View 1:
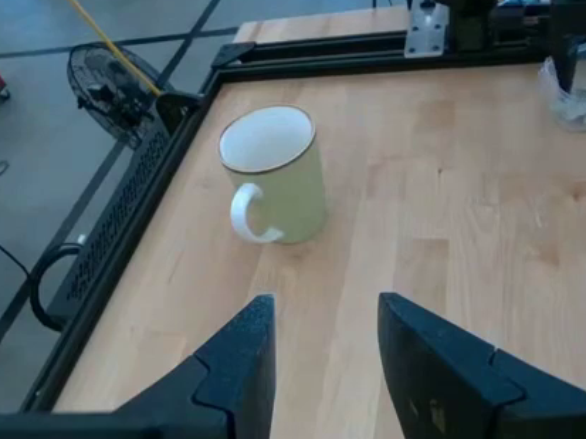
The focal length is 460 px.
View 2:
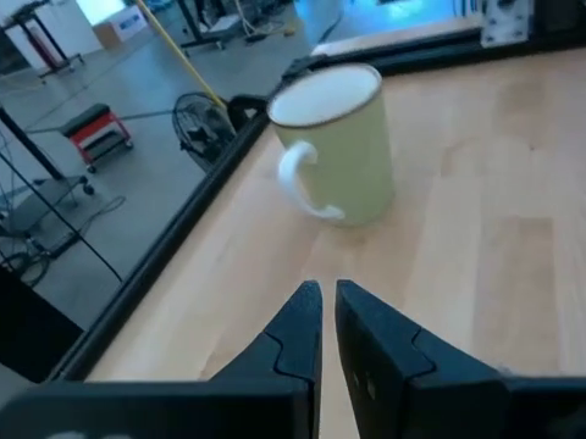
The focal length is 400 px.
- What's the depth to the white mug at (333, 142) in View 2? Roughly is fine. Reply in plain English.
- The depth of the white mug at (333, 142) in View 2 is 0.30 m.
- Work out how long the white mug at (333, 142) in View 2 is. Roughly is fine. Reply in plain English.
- In real life, the white mug at (333, 142) in View 2 is about 0.14 m long.
